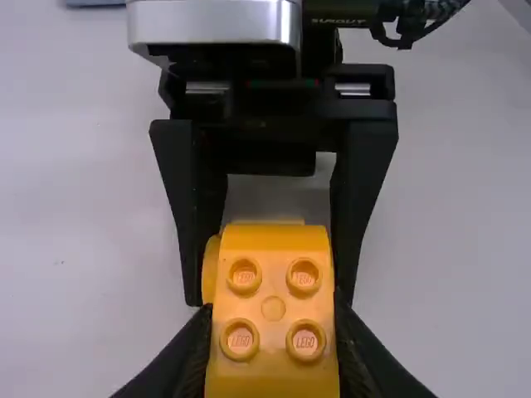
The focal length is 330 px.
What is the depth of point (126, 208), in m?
0.194
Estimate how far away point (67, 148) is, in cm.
22.6
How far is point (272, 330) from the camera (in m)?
0.081
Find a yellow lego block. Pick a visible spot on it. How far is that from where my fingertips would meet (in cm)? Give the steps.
Where the fingertips would meet: pixel (274, 319), depth ≈ 9.5 cm
Yellow lego block: pixel (275, 364), depth ≈ 7.7 cm
Forward = object depth - fingertip depth = 7.7 - 9.5 = -1.8 cm
Right of the fingertips ≈ 0.0 cm
Down from the fingertips ≈ 0.4 cm
Total distance = sqrt(forward^2 + right^2 + down^2) = sqrt((-1.8)^2 + 0.0^2 + 0.4^2) = 1.8 cm
